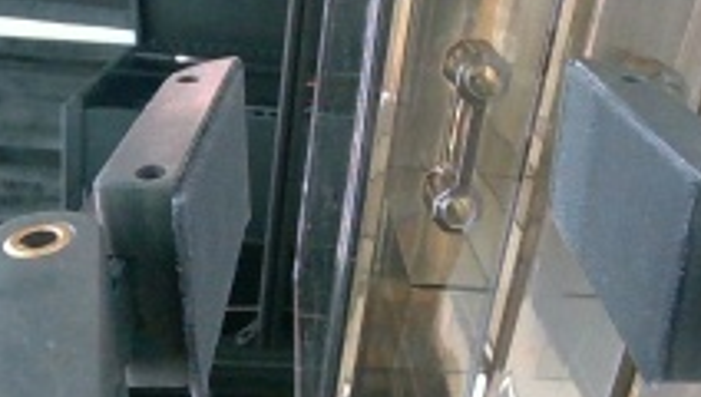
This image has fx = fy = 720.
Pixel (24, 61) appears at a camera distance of 170 cm.
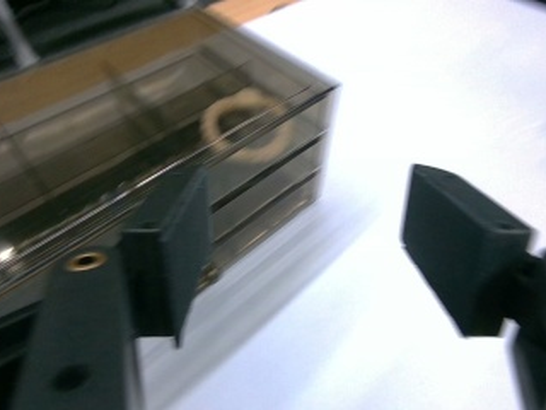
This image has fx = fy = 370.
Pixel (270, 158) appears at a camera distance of 21 cm.
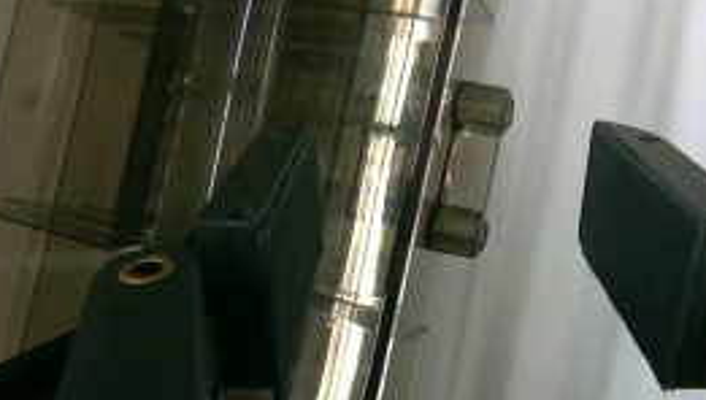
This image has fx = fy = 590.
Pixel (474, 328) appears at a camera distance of 20 cm.
